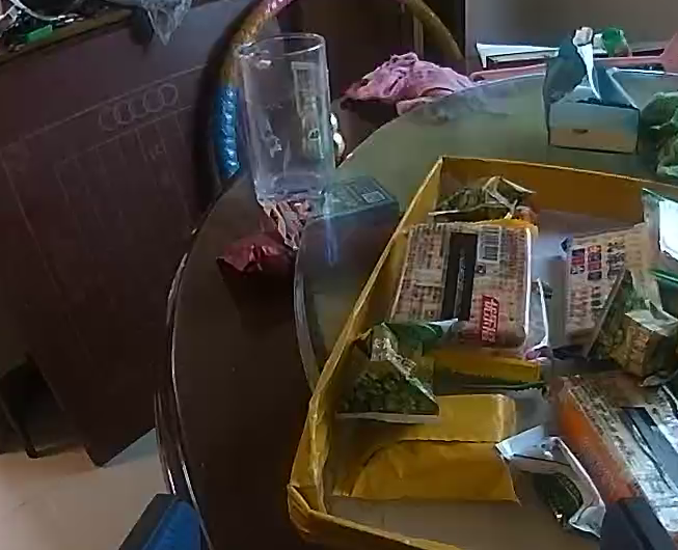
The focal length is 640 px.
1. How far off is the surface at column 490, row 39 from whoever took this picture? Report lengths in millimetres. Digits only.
2047
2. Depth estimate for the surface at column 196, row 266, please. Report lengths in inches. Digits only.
20.5
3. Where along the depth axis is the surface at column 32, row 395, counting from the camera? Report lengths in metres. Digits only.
1.319
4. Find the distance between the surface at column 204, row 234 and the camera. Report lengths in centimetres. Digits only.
56.3
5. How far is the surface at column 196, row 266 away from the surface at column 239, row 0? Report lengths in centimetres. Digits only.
104.1
